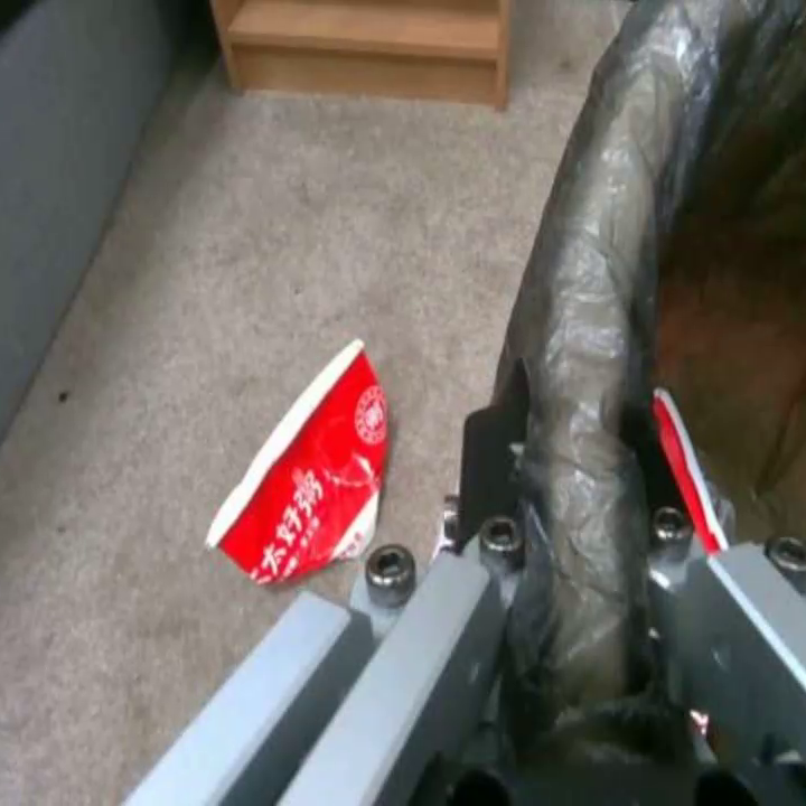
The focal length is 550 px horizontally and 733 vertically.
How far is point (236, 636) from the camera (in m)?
0.429
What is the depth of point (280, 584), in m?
0.450
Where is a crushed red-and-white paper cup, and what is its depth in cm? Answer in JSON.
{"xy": [300, 513], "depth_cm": 44.1}
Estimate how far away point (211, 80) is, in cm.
80.5
